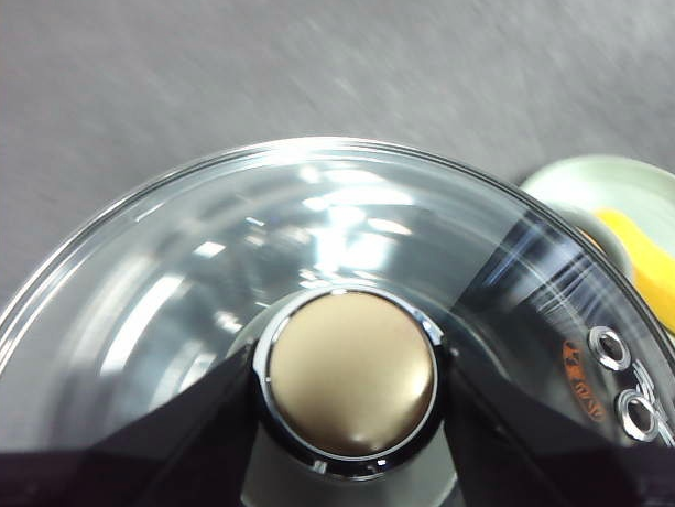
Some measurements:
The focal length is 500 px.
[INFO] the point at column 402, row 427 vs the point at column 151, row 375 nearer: the point at column 402, row 427
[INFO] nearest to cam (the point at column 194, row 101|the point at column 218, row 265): the point at column 218, row 265
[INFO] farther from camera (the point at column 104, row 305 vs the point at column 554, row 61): the point at column 554, row 61
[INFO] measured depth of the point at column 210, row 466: 91mm
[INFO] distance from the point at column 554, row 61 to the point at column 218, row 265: 447mm
